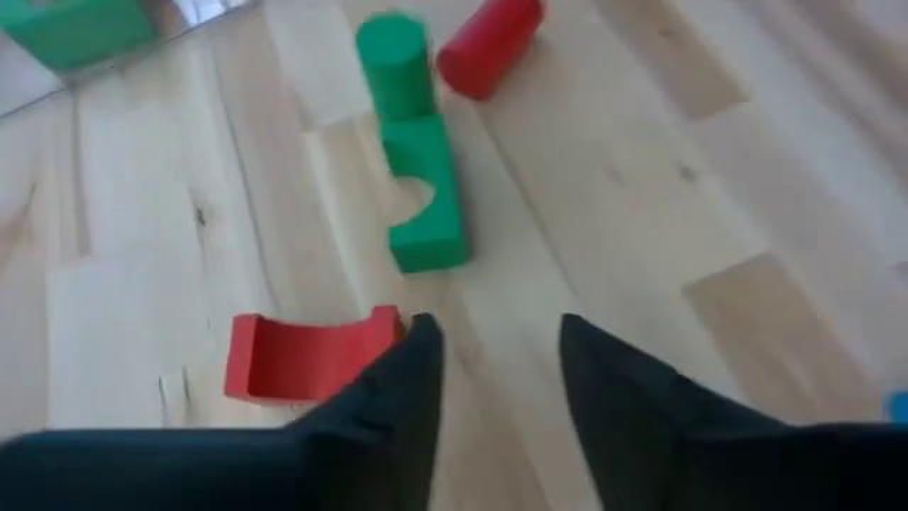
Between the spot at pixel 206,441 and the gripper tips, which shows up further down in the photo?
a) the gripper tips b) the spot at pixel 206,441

b

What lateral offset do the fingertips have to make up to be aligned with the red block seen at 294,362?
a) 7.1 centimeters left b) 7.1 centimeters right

a

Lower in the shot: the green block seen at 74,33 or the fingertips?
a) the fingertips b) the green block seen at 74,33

a

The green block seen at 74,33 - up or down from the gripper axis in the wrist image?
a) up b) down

a

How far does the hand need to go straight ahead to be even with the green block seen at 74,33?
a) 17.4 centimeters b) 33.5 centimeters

a

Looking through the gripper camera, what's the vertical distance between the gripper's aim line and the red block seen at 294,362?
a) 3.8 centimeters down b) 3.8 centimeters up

a

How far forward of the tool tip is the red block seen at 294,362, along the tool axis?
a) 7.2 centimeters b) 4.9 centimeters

b

